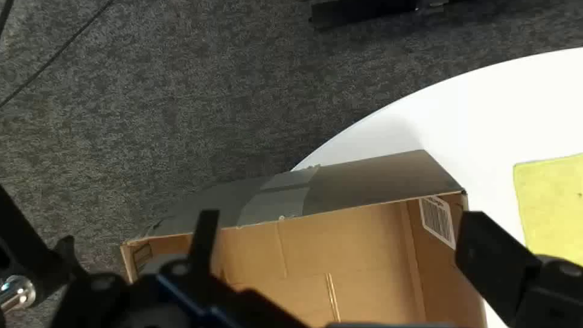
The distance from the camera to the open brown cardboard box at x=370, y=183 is 20.3 in.
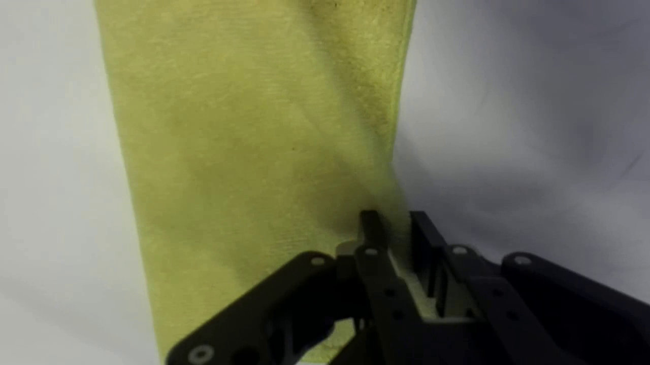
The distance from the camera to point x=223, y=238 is 7.1 in.
